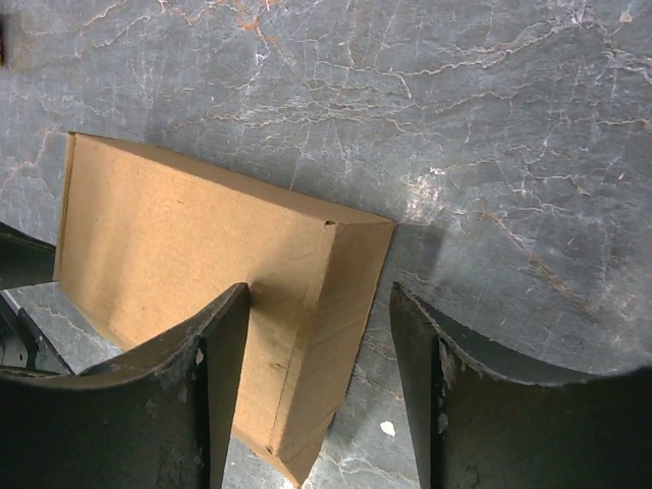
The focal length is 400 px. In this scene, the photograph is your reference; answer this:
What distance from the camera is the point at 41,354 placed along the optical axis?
1.193 ft

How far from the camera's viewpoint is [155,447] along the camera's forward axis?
0.07 m

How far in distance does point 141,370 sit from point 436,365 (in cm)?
6.2

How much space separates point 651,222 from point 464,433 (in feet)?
0.34

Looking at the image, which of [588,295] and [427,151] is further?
[427,151]

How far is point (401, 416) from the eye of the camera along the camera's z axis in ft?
0.58

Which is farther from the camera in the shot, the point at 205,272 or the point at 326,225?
the point at 205,272

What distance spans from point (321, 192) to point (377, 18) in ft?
0.26

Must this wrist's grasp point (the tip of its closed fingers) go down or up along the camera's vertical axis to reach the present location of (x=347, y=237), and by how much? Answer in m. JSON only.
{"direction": "up", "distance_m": 0.021}

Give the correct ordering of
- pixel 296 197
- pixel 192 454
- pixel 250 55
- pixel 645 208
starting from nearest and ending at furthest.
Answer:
pixel 192 454, pixel 645 208, pixel 296 197, pixel 250 55

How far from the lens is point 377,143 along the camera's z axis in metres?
0.18

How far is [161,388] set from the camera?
6.8 centimetres

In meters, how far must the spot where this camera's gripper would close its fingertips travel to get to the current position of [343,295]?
0.01

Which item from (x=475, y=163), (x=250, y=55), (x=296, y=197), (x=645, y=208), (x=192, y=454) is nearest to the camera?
(x=192, y=454)

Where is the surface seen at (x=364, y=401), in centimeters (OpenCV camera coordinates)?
(1.9, 7.3, 18.6)

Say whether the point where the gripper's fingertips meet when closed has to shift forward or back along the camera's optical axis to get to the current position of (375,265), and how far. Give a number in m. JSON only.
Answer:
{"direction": "forward", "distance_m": 0.019}

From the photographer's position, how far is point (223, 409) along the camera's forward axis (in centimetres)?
11.0

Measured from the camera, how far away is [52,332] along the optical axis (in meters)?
0.35

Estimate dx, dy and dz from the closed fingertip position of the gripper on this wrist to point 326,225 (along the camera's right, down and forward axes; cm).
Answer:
(0.3, -2.5, -1.7)

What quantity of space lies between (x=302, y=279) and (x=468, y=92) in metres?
0.10

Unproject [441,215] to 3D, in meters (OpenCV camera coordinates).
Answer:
(0.048, -0.012, 0.163)

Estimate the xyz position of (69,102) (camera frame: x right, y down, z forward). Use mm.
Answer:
(-205, -115, 317)

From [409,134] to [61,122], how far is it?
0.30 metres

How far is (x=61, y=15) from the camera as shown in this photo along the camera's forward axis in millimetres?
318

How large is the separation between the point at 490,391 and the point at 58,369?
0.40m

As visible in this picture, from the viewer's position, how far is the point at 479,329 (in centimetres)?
15.7
